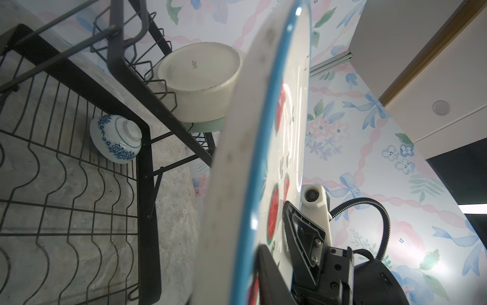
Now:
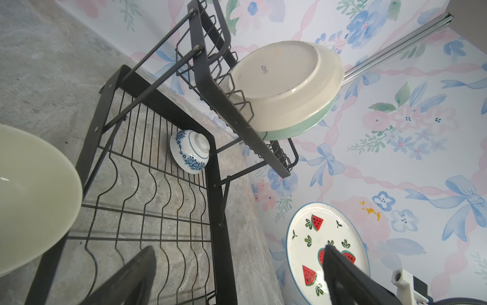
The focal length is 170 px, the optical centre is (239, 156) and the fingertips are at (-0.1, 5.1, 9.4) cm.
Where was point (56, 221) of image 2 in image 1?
out of view
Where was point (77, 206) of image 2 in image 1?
out of view
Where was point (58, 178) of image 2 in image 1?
out of view
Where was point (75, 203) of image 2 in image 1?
out of view
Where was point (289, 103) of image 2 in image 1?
[212, 99]
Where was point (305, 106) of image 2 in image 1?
[225, 104]
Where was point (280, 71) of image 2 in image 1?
[207, 69]
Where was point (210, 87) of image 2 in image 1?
[124, 71]
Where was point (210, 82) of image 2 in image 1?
[123, 66]
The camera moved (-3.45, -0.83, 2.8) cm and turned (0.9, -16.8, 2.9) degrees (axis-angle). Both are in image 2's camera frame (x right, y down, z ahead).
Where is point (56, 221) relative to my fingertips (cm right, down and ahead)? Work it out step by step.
Same point in image 1: out of view, so can't triangulate
Depth by eye: about 15.3 cm
Right of the camera: about -16.5 cm
Down from the camera: about 5.4 cm
From the fingertips = (right, down, depth) - fingertips = (-16.5, 5.4, 15.3) - (-0.1, 5.1, 9.4) = (-16.4, 0.3, 5.9) cm
Between the fingers? no
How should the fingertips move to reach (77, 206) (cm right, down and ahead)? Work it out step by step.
Same point in image 1: out of view, so can't triangulate
Depth by eye: about 17.2 cm
Right of the camera: about -16.4 cm
Down from the camera: about 4.6 cm
From the fingertips = (right, down, depth) - fingertips = (-16.4, 4.6, 17.2) - (-0.1, 5.1, 9.4) = (-16.3, -0.5, 7.8) cm
Between the fingers? no
